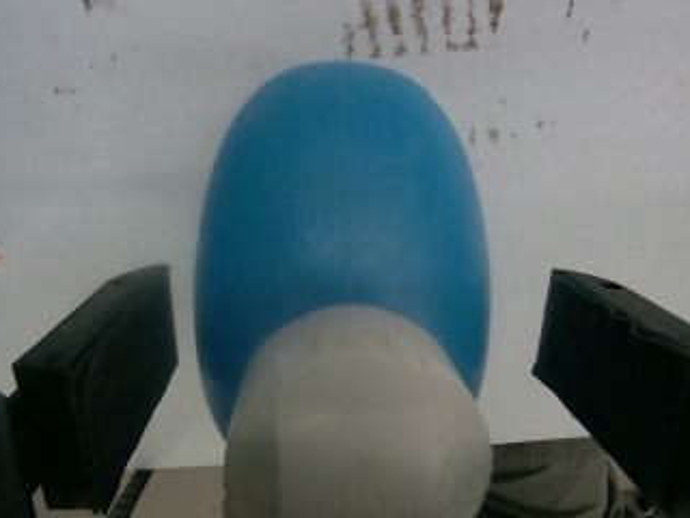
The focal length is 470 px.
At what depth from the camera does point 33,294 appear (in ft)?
0.78

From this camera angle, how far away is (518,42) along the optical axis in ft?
0.72

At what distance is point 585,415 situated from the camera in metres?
0.09

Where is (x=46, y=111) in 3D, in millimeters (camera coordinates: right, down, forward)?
(-141, -70, 210)

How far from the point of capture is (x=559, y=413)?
0.29 m

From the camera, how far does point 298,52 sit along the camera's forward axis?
21.2 centimetres

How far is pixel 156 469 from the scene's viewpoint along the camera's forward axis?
28.0 cm

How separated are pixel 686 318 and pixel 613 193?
8.9 cm

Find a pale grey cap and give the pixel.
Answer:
(359,421)

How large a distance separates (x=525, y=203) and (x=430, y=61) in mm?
85

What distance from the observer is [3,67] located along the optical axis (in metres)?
0.20

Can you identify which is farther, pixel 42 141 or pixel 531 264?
pixel 531 264

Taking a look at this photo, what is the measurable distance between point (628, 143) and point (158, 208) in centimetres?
23.4

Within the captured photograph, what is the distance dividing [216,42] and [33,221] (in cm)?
12.9

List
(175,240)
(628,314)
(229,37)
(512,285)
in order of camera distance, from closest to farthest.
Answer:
(628,314), (229,37), (175,240), (512,285)

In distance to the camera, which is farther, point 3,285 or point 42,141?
point 3,285

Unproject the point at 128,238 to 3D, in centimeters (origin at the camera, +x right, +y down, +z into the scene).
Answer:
(-11.2, -1.1, 23.3)

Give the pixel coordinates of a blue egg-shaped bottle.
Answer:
(341, 216)

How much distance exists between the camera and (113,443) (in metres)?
0.07
